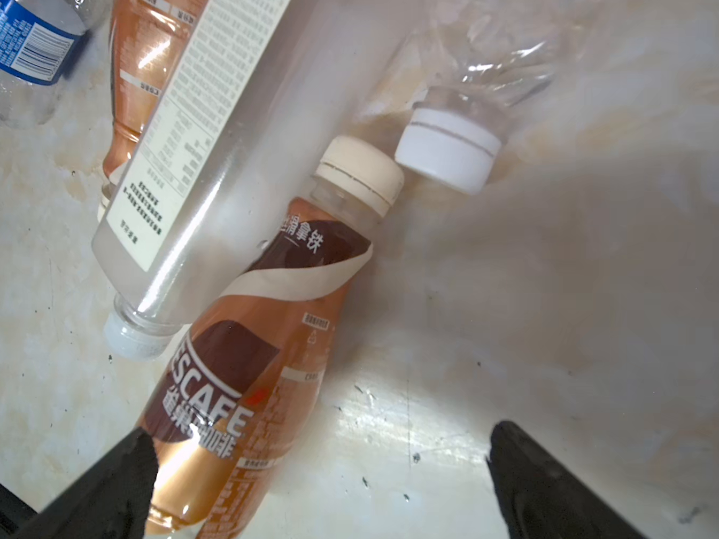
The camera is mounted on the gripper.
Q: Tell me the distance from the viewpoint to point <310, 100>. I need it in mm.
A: 118
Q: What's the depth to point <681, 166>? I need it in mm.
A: 120
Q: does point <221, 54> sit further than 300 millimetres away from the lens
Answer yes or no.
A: No
